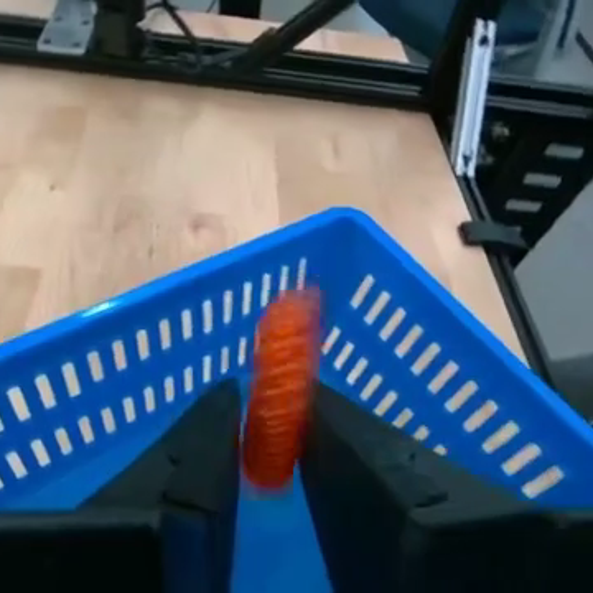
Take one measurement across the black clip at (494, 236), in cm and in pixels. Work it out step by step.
Physical size ~ 5.9 cm
Edge pixels: (461, 229), (526, 244)
Apparent size = sqrt((526 - 461)**2 + (244 - 229)**2) = 67 px
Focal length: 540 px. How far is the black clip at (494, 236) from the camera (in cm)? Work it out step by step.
Distance from the camera = focal length * physical size / apparent size = 540 * 5.9 / 67 = 47.6 cm
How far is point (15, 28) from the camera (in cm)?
58.3
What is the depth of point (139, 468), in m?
0.068
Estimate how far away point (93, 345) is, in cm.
14.1
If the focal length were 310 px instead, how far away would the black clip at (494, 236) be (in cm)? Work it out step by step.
Distance from the camera = focal length * physical size / apparent size = 310 * 5.9 / 67 = 27.3 cm
